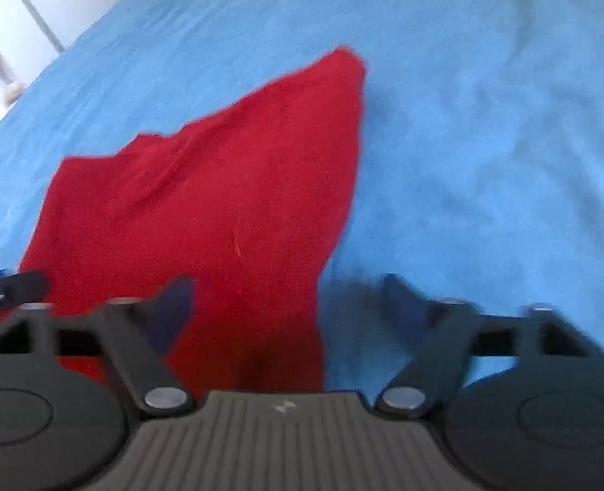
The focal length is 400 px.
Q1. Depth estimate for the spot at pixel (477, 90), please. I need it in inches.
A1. 6.9 inches

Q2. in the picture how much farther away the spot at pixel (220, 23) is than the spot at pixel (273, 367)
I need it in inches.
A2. 11.5 inches

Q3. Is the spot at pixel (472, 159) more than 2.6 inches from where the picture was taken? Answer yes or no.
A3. Yes

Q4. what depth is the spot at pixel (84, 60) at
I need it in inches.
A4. 24.5 inches

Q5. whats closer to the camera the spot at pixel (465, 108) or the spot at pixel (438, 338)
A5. The spot at pixel (438, 338)

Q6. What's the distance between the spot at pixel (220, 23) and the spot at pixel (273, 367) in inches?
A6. 16.9 inches

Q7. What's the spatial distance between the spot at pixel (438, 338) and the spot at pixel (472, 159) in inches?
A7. 3.9 inches

